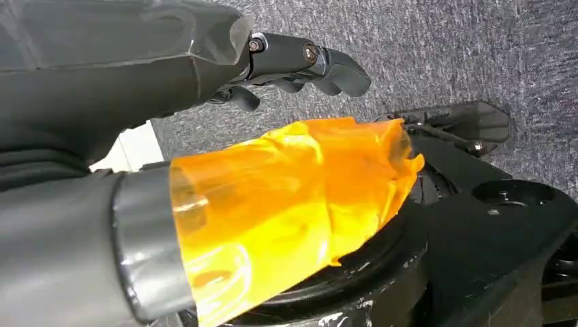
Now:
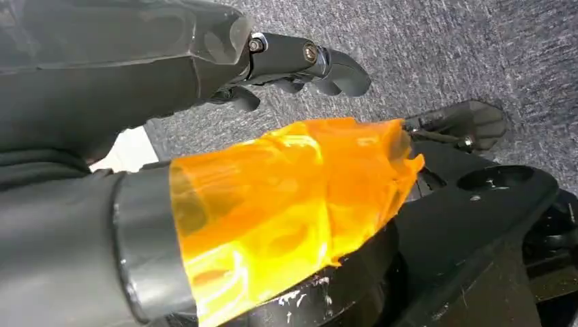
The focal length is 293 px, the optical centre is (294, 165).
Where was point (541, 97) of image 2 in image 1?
[550, 109]
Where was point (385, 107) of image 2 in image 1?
[392, 96]
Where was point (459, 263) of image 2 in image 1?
[485, 285]
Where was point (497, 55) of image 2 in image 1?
[516, 59]
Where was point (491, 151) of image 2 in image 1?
[489, 155]
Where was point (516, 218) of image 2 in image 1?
[540, 243]
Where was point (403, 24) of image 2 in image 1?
[427, 11]
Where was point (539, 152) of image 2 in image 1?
[536, 163]
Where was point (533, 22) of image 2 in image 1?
[560, 30]
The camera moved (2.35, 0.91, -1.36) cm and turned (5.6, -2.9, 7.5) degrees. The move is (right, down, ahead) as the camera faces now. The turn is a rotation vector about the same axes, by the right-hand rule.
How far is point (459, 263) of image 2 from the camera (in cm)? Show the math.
In image 1: (485, 285)
Lens distortion: small
Without the rotation = (485, 285) rotated by (-5.6, 2.9, -7.5) degrees = (533, 295)
Parallax in x = 533 - 459 = 74 px
Pixels from centre = 533 - 294 = 239 px
Depth = (focal length · move right - pixels from centre · move ahead) / parallax = (293 · 2.35 - 239 · (-1.36)) / 74 = (688.55 - (-325.04)) / 74 = 1013.59 / 74 = 13.7 cm
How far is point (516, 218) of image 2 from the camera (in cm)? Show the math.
In image 1: (540, 243)
Lens distortion: small
Without the rotation = (540, 243) rotated by (-5.6, 2.9, -7.5) degrees = (584, 242)
Parallax in x = 584 - 516 = 68 px
Pixels from centre = 584 - 294 = 290 px
Depth = (focal length · move right - pixels from centre · move ahead) / parallax = (293 · 2.35 - 290 · (-1.36)) / 68 = (688.55 - (-394.4)) / 68 = 1082.95 / 68 = 15.9 cm
